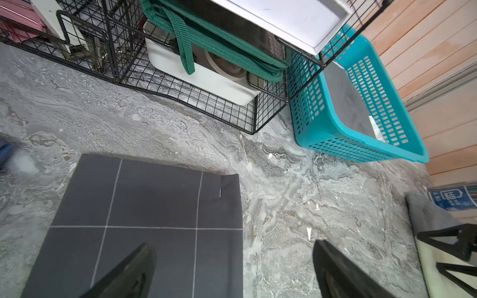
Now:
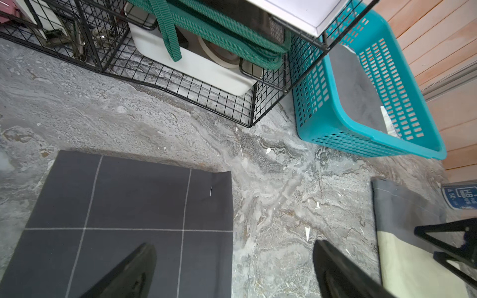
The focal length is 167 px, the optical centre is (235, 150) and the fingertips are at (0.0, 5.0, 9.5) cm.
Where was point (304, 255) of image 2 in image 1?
[307, 254]
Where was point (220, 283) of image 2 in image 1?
[232, 278]
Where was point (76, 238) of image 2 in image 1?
[98, 235]
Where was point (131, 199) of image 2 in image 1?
[148, 199]
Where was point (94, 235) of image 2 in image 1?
[115, 233]
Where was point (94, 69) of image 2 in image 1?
[111, 80]
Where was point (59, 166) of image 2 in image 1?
[81, 168]
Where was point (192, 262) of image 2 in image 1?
[206, 258]
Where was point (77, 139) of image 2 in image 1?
[96, 144]
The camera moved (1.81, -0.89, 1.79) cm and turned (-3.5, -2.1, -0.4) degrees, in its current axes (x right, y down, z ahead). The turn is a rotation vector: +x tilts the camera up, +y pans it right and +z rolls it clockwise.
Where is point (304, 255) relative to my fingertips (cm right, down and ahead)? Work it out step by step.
In image 1: (307, 254)
Lens distortion: small
Without the rotation = (307, 254) rotated by (3.5, 2.1, 0.4) degrees = (311, 242)
Shift in y = 242 - 255 = -13 px
Pixels from centre = 242 - 150 = 92 px
Depth = (focal length * move down - pixels from centre * move ahead) / shift = (167 * (-0.89) - 92 * 1.79) / (-13) = (-148.63 - 164.68) / (-13) = -313.31 / (-13) = 24.1 cm
Right of the camera ≈ 10.1 cm
Down from the camera ≈ 14.2 cm
From the fingertips = (right, down, depth) - fingertips = (10.1, 14.2, 24.1) - (0.0, 5.0, 9.5) = (10.1, 9.2, 14.6) cm
Between the fingers? no
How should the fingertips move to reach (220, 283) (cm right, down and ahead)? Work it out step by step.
In image 1: (232, 278)
Lens distortion: small
Without the rotation = (232, 278) rotated by (3.5, 2.1, 0.4) degrees = (237, 263)
Shift in y = 263 - 283 = -20 px
Pixels from centre = 263 - 150 = 113 px
Depth = (focal length * move down - pixels from centre * move ahead) / shift = (167 * (-0.89) - 113 * 1.79) / (-20) = (-148.63 - 202.27) / (-20) = -350.9 / (-20) = 17.5 cm
Right of the camera ≈ -1.6 cm
Down from the camera ≈ 13.0 cm
From the fingertips = (right, down, depth) - fingertips = (-1.6, 13.0, 17.5) - (0.0, 5.0, 9.5) = (-1.6, 8.0, 8.0) cm
Between the fingers? no
